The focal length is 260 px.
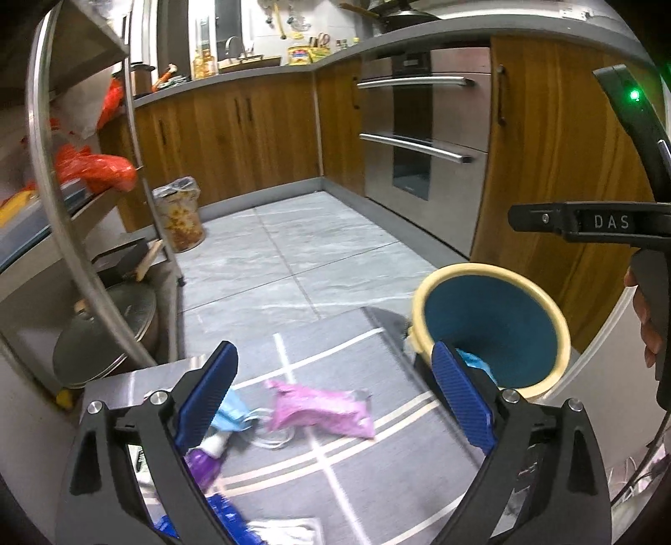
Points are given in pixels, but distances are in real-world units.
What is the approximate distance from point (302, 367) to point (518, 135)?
24.68 inches

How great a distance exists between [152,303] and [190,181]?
82.3cm

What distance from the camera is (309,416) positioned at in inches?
8.78

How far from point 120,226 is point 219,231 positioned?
612 mm

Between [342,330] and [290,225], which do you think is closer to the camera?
[342,330]

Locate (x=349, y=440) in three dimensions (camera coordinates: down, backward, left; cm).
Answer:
(17.4, -23.1, -1.7)

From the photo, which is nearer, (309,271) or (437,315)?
(437,315)

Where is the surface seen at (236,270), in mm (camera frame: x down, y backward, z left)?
(-16, -918, 359)

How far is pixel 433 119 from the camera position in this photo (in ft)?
1.99

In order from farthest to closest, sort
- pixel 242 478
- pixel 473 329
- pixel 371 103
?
1. pixel 371 103
2. pixel 473 329
3. pixel 242 478

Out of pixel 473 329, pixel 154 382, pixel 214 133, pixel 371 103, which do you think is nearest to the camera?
pixel 154 382

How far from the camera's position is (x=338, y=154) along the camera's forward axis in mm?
1216

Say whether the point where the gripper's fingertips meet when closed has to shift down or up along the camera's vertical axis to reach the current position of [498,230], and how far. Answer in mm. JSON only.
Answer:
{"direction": "up", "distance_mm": 148}

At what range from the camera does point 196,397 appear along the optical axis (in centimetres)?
6.9

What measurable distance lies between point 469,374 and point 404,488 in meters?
0.20

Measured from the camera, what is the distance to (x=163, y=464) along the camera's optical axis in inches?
1.53

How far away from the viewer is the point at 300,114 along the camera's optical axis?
122.6cm

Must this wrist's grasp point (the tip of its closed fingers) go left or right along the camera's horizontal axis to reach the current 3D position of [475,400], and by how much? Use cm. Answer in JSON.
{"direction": "right", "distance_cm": 4.7}

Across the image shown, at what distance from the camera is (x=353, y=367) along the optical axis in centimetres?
30.7

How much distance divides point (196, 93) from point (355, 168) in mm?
911

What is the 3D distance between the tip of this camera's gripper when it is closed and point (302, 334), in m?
0.23

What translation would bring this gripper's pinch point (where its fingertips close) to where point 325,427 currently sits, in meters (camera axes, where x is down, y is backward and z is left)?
(0.125, -0.105, 0.007)

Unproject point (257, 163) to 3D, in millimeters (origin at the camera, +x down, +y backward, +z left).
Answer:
(-613, -1283, 415)

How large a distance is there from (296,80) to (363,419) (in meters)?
1.50

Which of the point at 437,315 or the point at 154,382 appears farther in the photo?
the point at 437,315

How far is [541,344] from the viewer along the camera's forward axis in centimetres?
30.5

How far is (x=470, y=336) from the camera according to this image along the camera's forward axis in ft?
1.52
